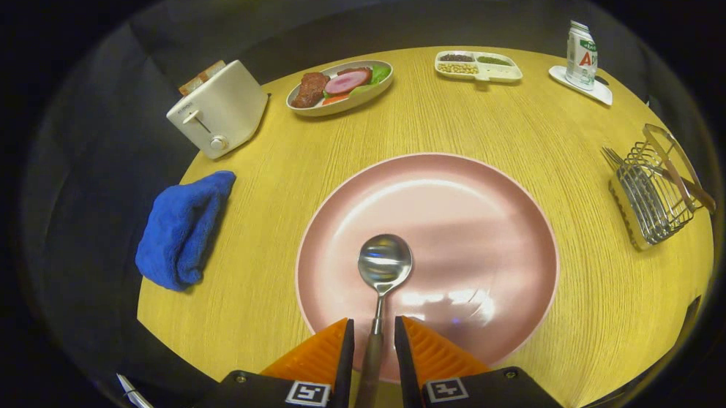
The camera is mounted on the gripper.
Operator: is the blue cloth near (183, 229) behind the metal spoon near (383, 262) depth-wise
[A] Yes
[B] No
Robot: [A]
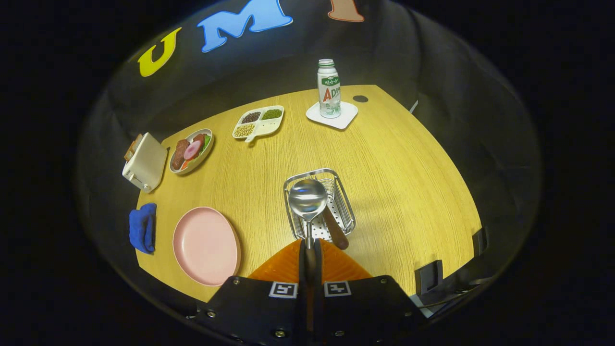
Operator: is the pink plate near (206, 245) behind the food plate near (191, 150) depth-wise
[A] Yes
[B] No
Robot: [B]
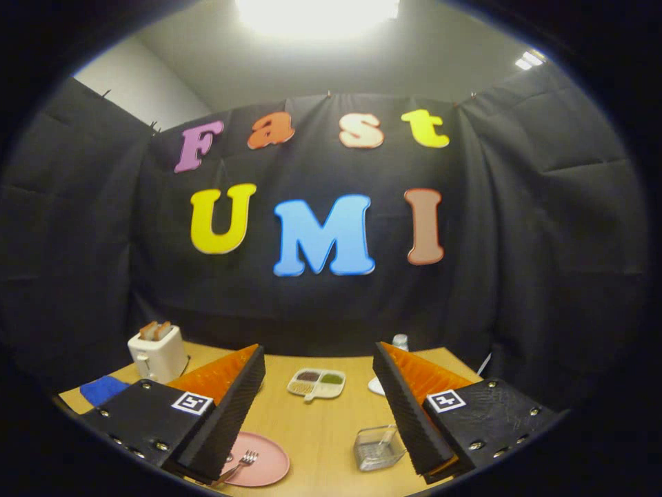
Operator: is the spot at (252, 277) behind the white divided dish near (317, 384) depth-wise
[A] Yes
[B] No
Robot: [A]
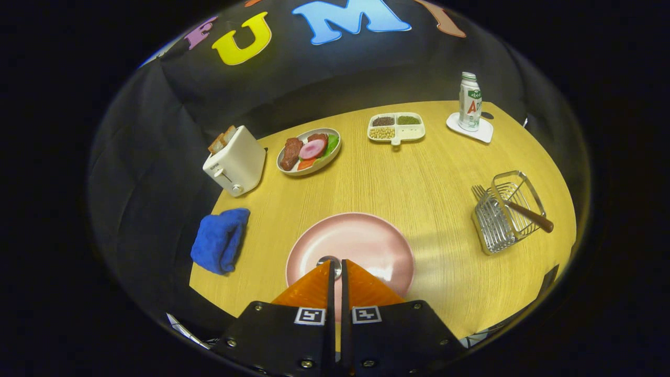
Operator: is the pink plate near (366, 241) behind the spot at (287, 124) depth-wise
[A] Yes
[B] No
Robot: [B]
